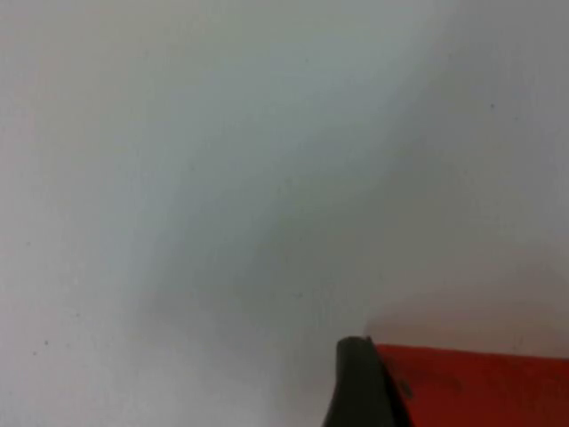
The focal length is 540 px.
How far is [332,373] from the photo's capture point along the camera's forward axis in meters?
0.134

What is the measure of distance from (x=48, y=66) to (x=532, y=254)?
0.405 feet

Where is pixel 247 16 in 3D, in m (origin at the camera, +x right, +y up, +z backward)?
(-0.008, 0.050, -0.128)

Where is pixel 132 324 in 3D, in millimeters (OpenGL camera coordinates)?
(-37, -23, -133)

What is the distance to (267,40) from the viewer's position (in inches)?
5.04

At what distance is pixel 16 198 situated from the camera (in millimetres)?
131

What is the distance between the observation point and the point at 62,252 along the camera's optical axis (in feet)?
0.433

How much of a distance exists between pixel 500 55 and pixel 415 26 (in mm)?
21

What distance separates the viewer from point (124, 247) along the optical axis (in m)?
0.132

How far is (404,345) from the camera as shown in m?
0.133

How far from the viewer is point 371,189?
0.130m

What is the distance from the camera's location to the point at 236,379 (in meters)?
0.134

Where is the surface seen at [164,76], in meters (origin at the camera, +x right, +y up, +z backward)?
(-0.028, 0.036, -0.129)

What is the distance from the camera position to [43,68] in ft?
0.423

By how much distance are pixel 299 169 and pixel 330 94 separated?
0.019 m

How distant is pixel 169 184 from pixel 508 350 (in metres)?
0.092

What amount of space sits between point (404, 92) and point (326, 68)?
0.063ft

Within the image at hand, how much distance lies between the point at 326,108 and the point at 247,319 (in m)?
0.055
